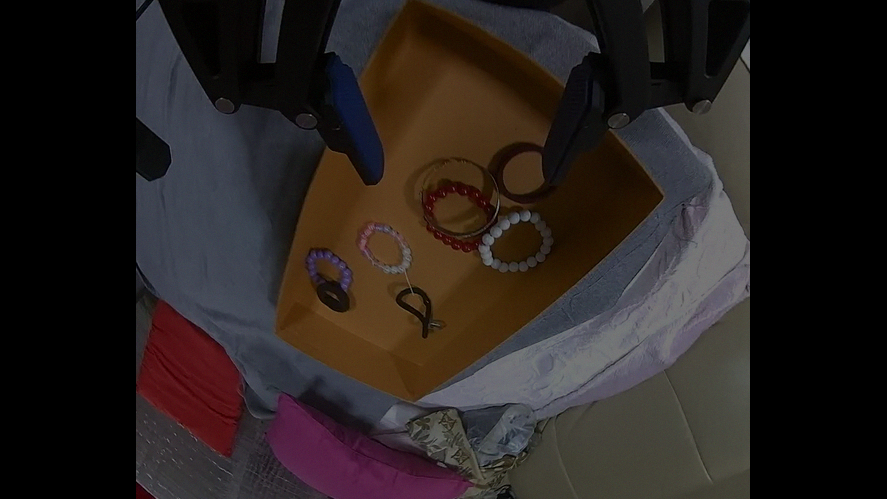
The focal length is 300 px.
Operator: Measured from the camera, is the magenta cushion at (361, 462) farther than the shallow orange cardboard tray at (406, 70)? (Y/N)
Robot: Y
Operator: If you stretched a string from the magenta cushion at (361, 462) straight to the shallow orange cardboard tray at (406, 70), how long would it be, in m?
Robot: ~0.54 m
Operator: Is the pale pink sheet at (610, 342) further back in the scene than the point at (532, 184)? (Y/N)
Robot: Y
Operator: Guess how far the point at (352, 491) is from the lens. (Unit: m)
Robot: ~0.40 m
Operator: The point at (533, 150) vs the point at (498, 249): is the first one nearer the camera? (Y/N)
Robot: Y
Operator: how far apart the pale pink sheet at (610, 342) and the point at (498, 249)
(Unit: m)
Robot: ~0.22 m
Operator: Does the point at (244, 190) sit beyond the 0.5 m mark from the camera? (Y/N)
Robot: N
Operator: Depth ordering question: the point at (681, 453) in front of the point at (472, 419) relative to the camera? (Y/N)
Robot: Y
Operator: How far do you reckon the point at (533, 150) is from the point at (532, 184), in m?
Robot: ~0.03 m
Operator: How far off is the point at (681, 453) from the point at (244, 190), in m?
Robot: ~0.68 m
